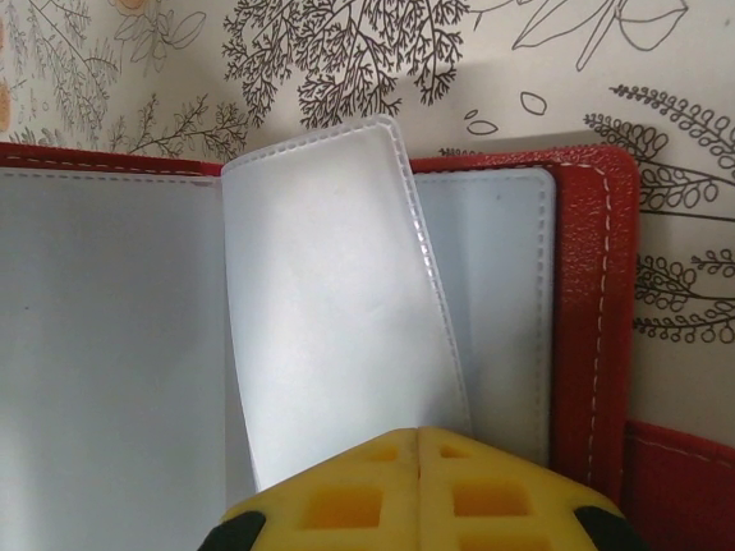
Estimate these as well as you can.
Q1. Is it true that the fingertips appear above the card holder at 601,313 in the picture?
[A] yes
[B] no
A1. B

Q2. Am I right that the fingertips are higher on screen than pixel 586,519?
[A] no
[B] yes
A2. B

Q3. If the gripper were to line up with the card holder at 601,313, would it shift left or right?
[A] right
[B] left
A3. A

